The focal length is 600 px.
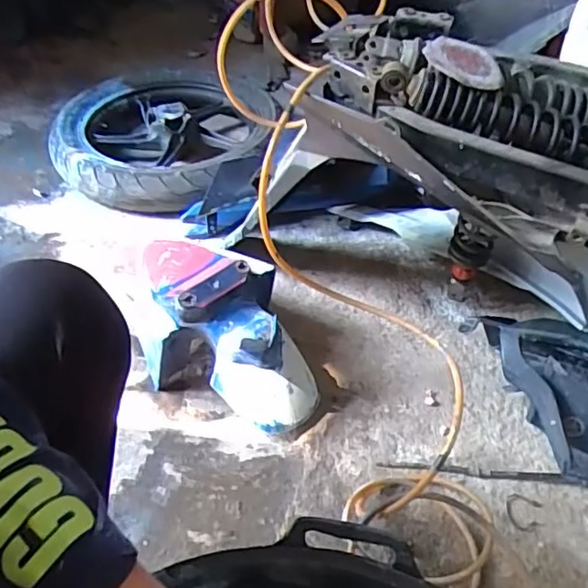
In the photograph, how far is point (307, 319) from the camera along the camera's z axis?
0.93 metres

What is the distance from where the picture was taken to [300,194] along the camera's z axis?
3.445 ft

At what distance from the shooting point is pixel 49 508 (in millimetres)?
314

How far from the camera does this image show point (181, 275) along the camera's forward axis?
819 millimetres

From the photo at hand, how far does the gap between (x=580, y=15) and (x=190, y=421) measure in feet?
2.62

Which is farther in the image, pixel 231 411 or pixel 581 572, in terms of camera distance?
pixel 231 411

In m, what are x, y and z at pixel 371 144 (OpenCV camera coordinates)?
(0.081, -0.158, 0.629)

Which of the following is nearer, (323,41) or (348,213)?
(323,41)

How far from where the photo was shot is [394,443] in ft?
2.60

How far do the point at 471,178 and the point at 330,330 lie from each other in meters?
0.39

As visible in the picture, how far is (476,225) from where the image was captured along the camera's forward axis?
859 millimetres

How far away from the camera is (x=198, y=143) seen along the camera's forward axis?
3.948 ft

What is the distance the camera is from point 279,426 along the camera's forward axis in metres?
0.78

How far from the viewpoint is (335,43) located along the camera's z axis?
26.28 inches

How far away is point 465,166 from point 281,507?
0.45 m

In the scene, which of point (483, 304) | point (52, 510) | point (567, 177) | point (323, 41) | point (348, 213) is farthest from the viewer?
point (348, 213)

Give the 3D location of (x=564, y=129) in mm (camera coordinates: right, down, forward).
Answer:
(280, -170, 615)

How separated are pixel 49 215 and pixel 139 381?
45.0cm

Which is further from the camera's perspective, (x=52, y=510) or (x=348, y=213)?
(x=348, y=213)

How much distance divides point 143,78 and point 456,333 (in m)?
0.91

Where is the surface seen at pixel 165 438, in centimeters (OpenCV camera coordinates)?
(-17.0, 19.2, 78.8)

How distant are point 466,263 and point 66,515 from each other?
2.362 feet

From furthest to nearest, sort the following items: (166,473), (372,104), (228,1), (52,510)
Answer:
(228,1) > (166,473) > (372,104) > (52,510)
